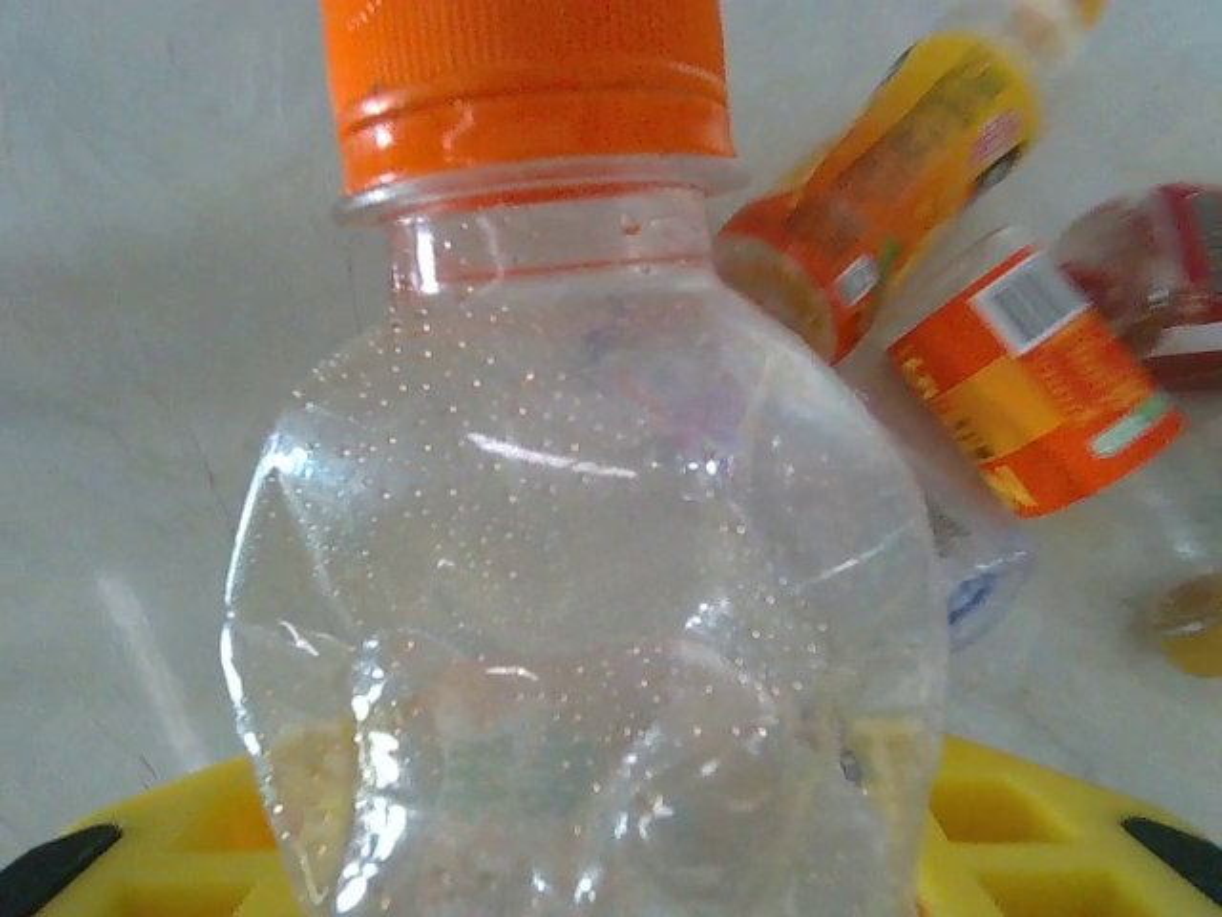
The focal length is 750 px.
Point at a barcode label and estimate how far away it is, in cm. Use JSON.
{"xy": [1028, 304], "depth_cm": 23.6}
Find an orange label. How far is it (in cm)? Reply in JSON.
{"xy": [1016, 363], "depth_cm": 23.6}
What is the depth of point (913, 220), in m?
0.25
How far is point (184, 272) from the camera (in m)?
0.30
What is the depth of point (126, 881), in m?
0.06
